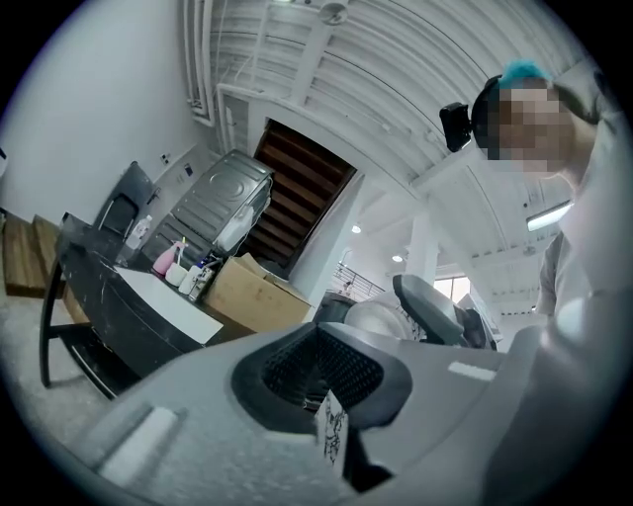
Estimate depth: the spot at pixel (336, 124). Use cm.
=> 133.7 cm
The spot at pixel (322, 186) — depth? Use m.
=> 1.934 m
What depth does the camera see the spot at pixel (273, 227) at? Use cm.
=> 249.6 cm
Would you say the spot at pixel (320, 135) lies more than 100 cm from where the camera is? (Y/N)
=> Y
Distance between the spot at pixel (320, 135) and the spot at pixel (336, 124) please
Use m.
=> 0.222 m
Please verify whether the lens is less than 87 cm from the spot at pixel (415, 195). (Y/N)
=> N
